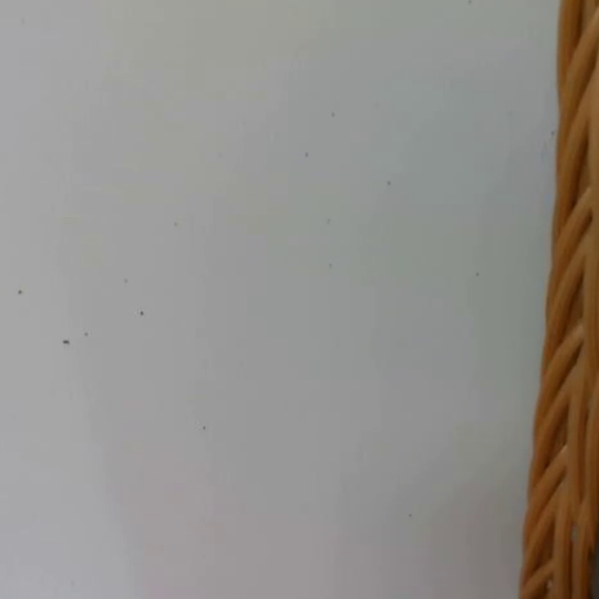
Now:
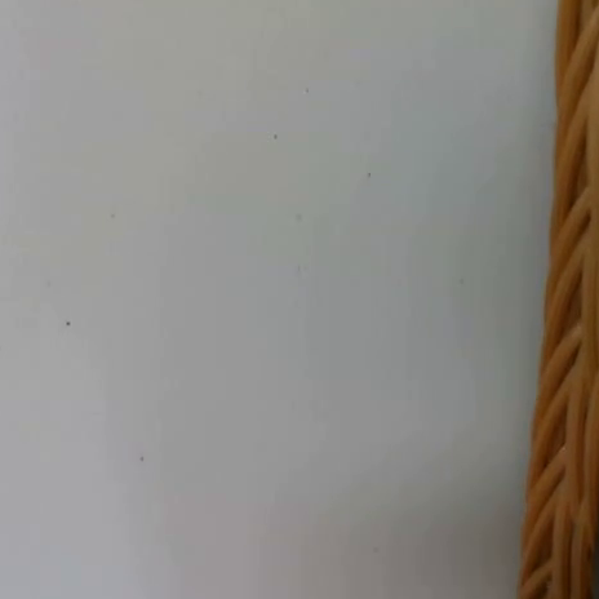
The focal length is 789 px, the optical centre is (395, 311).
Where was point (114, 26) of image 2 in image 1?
[176, 73]
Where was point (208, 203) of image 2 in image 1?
[257, 216]
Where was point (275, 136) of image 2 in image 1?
[312, 157]
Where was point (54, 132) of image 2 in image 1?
[131, 162]
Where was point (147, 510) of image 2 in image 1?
[214, 480]
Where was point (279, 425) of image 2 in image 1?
[324, 407]
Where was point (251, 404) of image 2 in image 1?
[299, 388]
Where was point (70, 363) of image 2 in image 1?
[148, 353]
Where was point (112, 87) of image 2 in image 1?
[177, 123]
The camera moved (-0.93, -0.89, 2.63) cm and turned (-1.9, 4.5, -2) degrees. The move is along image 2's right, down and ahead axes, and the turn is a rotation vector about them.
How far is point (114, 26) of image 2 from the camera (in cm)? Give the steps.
Same point in image 1: (176, 73)
Lens distortion: small
Without the rotation = (176, 73) rotated by (1.9, -4.5, 2) degrees = (114, 29)
Parallax in y = 29 - 26 = 3 px, too small to triangulate
Depth ~ 14.9 cm
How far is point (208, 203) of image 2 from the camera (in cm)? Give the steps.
Same point in image 1: (257, 216)
Lens distortion: small
Without the rotation = (257, 216) rotated by (1.9, -4.5, 2) degrees = (195, 182)
Parallax in y = 182 - 203 = -21 px
Pixels from centre = 182 - 311 = -129 px
Depth = (focal length * move down - pixels from centre * move ahead) / parallax = (789 * (-0.89) - (-129) * 2.63) / (-21) = (-702.21 - (-339.27)) / (-21) = -362.94 / (-21) = 17.3 cm
